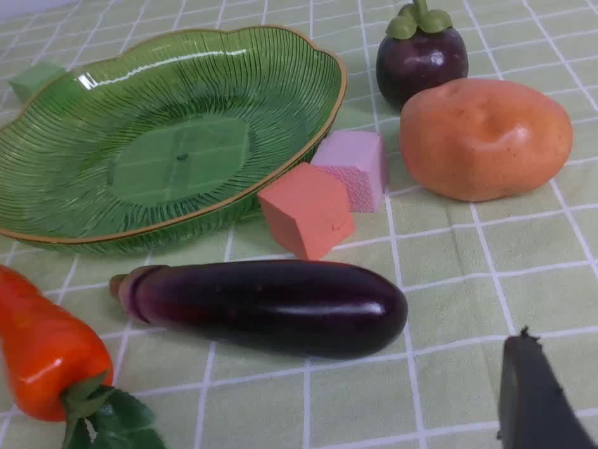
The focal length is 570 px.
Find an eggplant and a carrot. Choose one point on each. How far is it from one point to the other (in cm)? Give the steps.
Eggplant: at (306, 308), depth ~ 24.4 cm
Carrot: at (55, 356), depth ~ 24.8 cm
Offset in the image plane ~ 11.0 cm
Depth offset = 24.8 - 24.4 = 0.4 cm
Straight-line distance = sqrt(offset in the image plane**2 + depth offset**2) = sqrt(11.0**2 + 0.4**2) = 11.0 cm
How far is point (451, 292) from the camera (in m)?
0.286
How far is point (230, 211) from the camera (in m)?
0.318
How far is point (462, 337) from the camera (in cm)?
26.5
